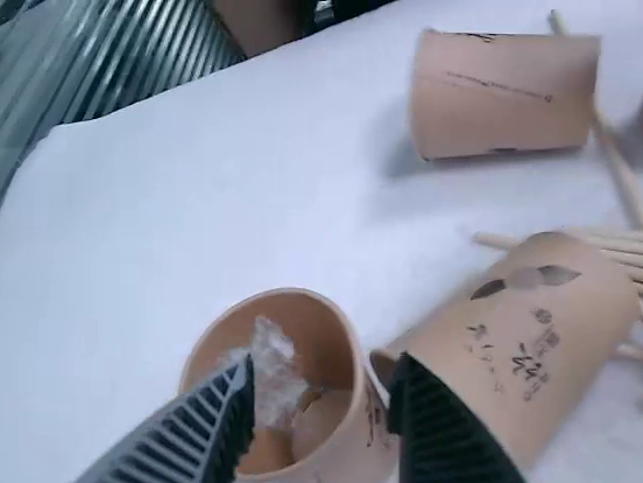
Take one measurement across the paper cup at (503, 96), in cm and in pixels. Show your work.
Real size ≈ 5.4 cm
Edge pixels: (502, 152), (506, 36)
Size in the image = sqrt((506 - 502)^2 + (152 - 36)^2) = 116 px
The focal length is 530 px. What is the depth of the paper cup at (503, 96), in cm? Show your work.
Depth = focal length * real size / size in the image = 530 * 5.4 / 116 = 24.7 cm
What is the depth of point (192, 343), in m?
0.306
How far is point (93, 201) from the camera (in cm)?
41.8
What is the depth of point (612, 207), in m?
0.242
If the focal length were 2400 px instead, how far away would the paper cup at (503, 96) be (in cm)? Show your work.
Depth = focal length * real size / size in the image = 2400 * 5.4 / 116 = 111.7 cm
